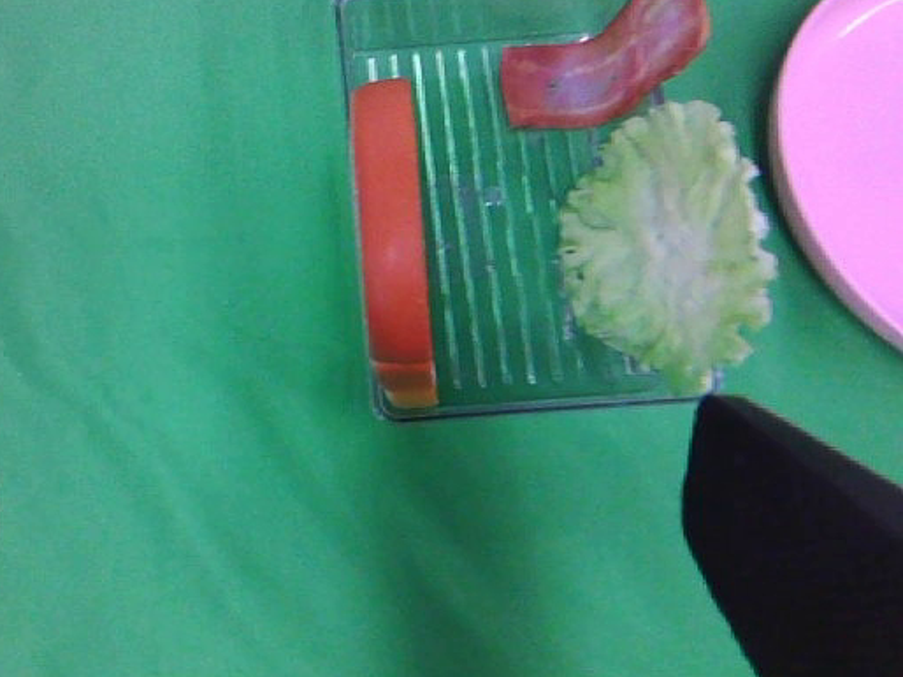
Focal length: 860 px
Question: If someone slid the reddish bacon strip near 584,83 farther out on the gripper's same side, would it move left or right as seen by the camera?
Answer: right

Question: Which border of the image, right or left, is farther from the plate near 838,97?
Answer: left

